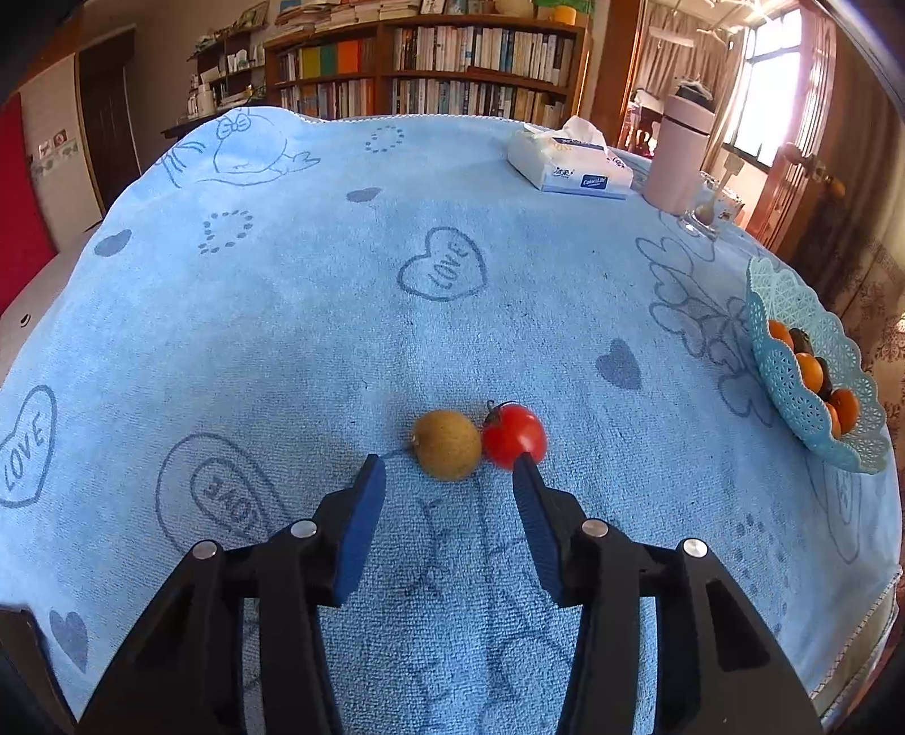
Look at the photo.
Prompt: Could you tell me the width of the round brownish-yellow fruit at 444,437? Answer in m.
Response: approx. 0.026 m

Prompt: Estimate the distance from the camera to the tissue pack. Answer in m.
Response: approx. 0.294 m

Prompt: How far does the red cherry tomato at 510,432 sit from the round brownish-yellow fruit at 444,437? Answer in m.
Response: approx. 0.025 m

